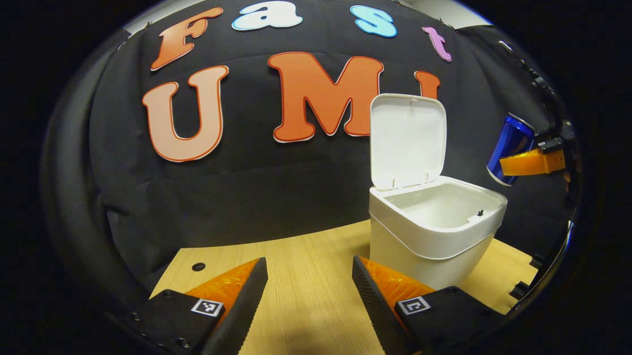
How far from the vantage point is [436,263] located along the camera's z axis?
0.569ft

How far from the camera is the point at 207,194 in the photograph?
1.579ft

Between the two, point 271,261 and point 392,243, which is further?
point 271,261

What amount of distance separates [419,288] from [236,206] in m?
0.55

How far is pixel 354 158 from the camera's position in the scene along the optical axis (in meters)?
0.58

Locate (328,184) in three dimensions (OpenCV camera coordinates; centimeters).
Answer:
(4.3, 2.7, 58.8)

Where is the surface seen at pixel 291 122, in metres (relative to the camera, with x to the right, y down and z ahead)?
(-0.067, -0.174, 0.482)

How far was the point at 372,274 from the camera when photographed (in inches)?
4.14

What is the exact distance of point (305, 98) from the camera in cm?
46.5

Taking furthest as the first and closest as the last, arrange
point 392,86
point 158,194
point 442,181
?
1. point 392,86
2. point 158,194
3. point 442,181

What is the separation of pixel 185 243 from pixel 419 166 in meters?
0.79

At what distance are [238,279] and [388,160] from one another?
1.036 ft

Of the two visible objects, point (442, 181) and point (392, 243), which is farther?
point (442, 181)

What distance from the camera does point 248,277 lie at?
0.10m

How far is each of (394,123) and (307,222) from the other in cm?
46.6

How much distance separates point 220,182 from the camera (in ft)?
1.57

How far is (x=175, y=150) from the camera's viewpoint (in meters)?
0.40

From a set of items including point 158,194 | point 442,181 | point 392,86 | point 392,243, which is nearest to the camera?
point 392,243

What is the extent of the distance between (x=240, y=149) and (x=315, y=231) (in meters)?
0.42

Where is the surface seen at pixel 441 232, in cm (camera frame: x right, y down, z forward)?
(14.6, 7.0, 16.2)

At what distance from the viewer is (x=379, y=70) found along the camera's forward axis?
0.48 m

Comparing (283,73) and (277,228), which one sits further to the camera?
(277,228)

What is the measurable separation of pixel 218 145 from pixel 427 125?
51.4cm
